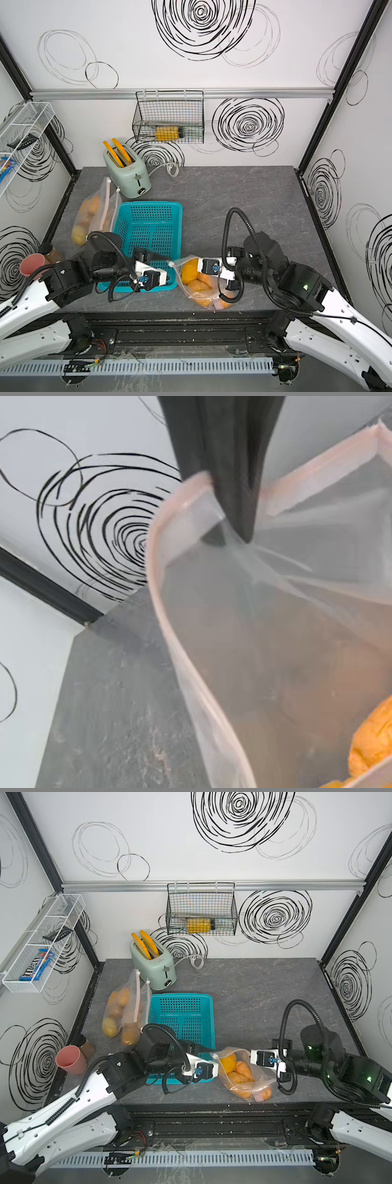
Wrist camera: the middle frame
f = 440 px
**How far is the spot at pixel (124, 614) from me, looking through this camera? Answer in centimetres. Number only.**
83.1

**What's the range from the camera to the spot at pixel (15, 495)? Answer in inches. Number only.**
32.8

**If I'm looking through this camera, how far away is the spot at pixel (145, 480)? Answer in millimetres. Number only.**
782

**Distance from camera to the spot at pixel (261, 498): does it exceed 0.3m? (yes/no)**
No

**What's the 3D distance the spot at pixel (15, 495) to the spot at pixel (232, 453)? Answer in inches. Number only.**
30.2

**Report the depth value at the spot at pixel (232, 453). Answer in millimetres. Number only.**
127

